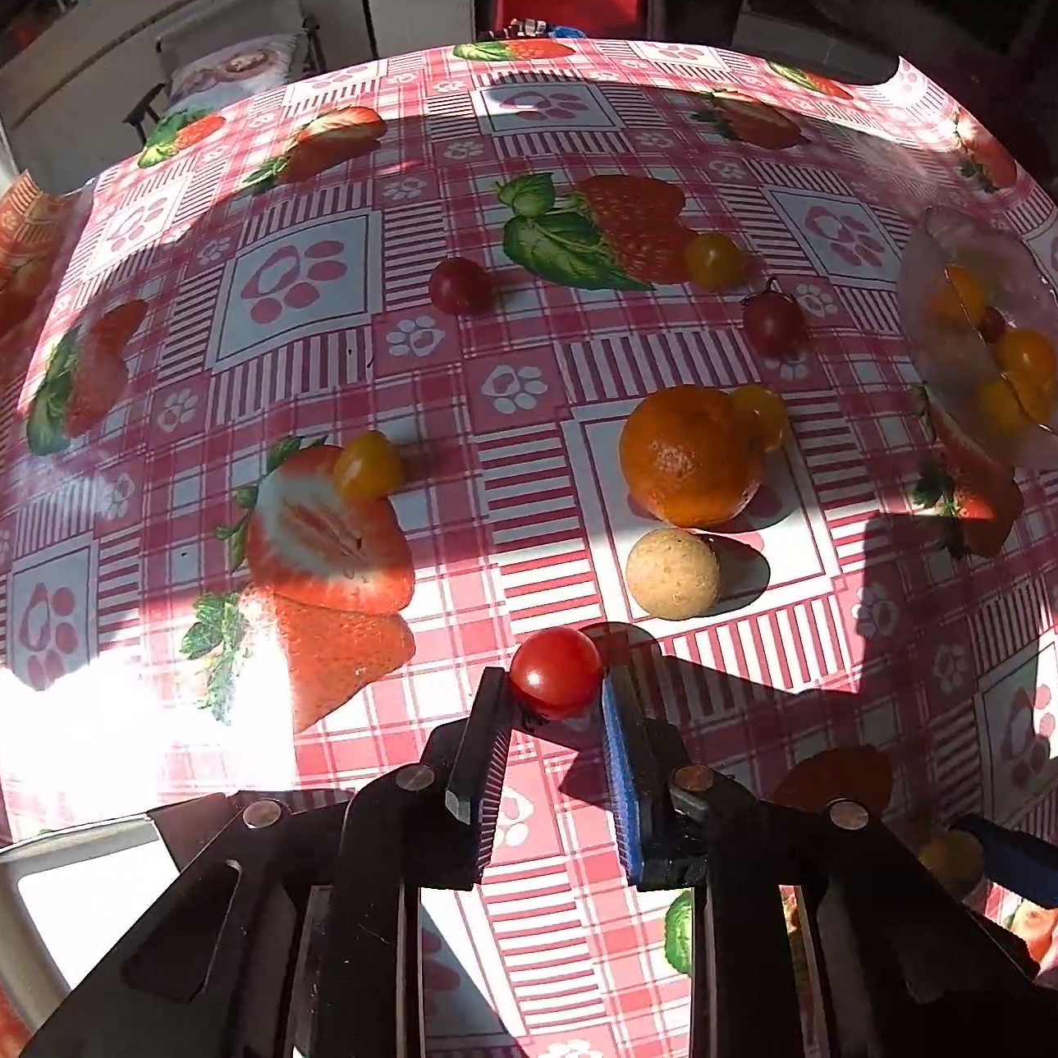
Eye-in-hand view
If you crop this photo a little at a time from the top edge, which of the cherry tomato located at (557,663) or the orange fruit located at (689,451) gets cut off first?
a) the orange fruit b) the cherry tomato
a

With image rows numbered from the top starting at zero, is the row number of the cherry tomato located at (557,663) smaller than that of the orange fruit located at (689,451)?
a) no b) yes
a

